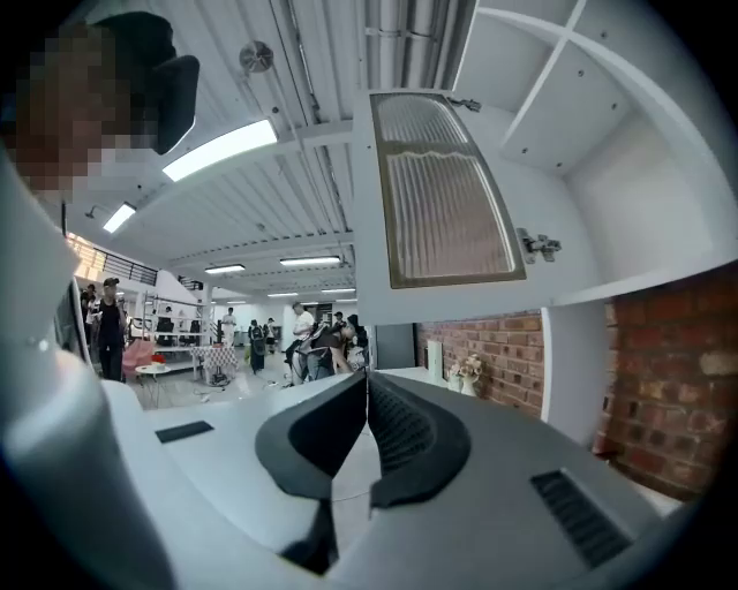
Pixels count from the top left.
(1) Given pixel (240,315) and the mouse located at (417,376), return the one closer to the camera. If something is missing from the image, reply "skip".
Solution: skip
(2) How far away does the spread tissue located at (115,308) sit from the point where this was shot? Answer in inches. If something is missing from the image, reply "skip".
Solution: skip
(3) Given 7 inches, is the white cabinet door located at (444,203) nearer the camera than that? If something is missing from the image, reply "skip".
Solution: no
